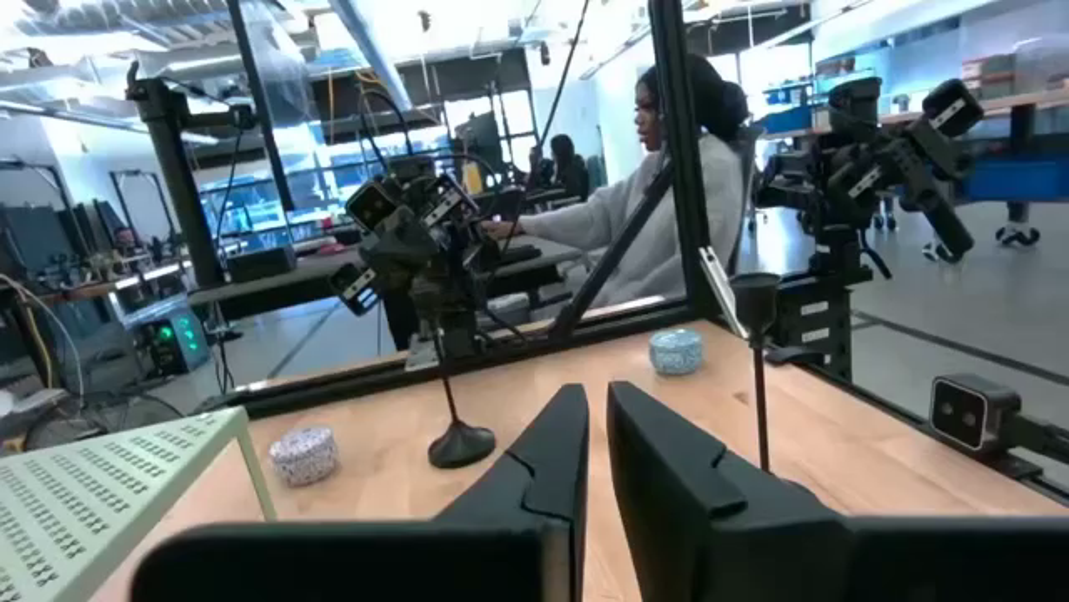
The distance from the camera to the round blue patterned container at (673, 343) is 62.5 cm.
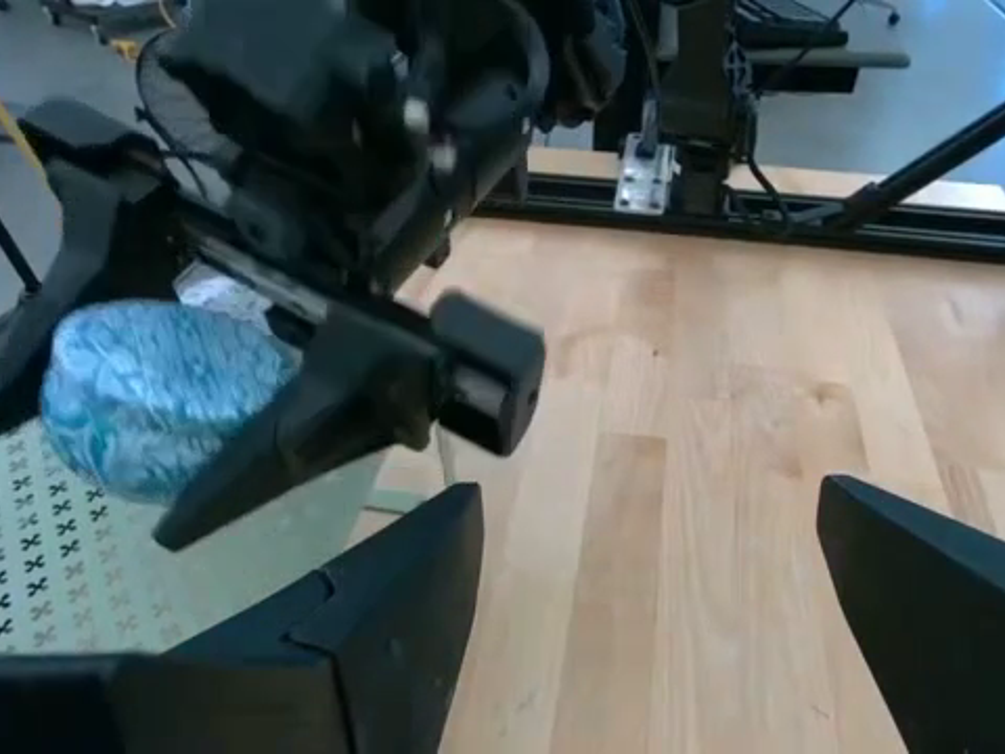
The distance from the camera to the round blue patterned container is 17.5 cm.
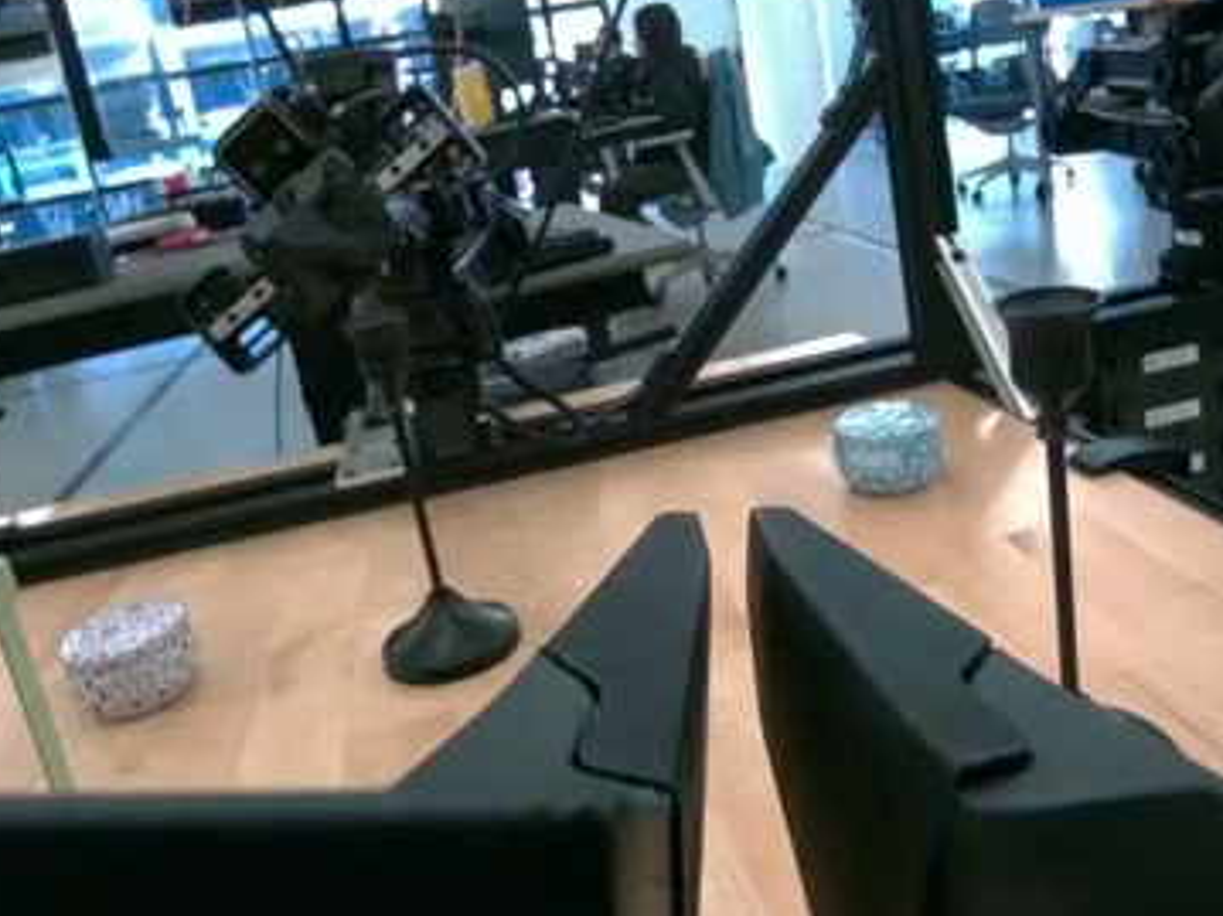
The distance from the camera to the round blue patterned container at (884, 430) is 62.4 cm.
